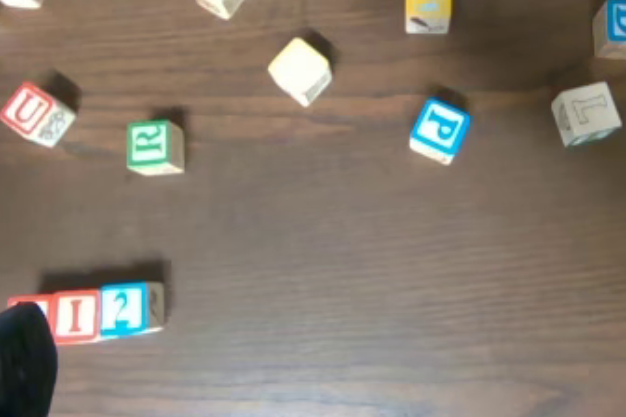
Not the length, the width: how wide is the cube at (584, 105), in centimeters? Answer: Approximately 3.5 cm
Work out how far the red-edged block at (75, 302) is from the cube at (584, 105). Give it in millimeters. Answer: Approximately 340 mm
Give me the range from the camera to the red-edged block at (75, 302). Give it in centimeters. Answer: Approximately 37.3 cm
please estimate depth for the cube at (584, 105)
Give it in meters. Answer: Approximately 0.378 m
